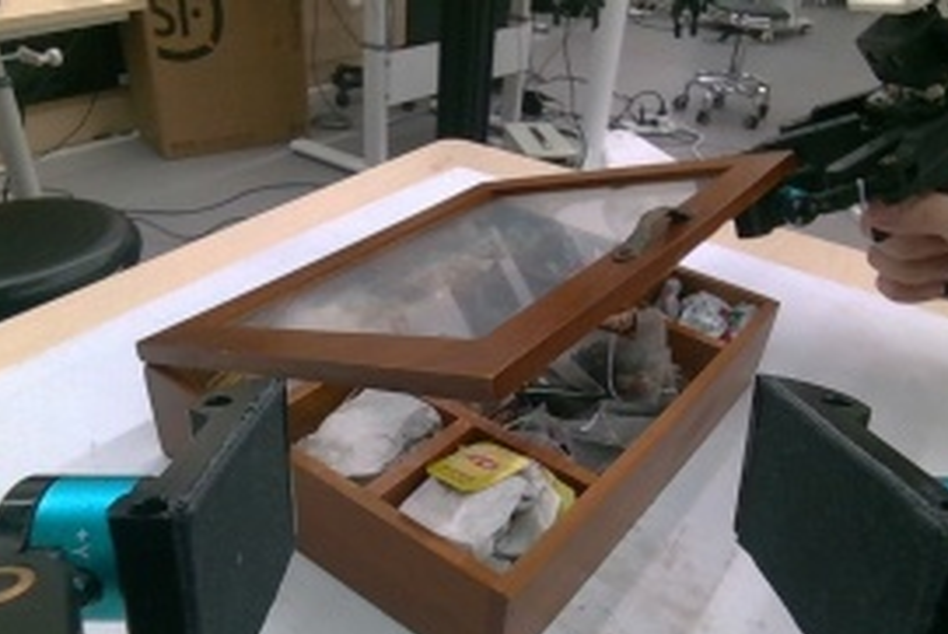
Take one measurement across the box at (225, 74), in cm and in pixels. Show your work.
Physical span ≈ 53.7 cm
Edges: (130, 82), (301, 68)
Span in the image = √((301 - 130)² + (82 - 68)²) = 172 px
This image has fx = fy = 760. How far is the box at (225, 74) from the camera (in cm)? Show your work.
Distance from the camera = focal length · physical span / span in the image = 760 · 53.7 / 172 = 237.3 cm
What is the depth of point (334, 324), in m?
0.299
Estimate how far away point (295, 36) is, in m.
2.458
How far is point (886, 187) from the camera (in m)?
0.339
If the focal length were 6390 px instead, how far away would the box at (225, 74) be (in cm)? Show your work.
Distance from the camera = focal length · physical span / span in the image = 6390 · 53.7 / 172 = 1995.0 cm
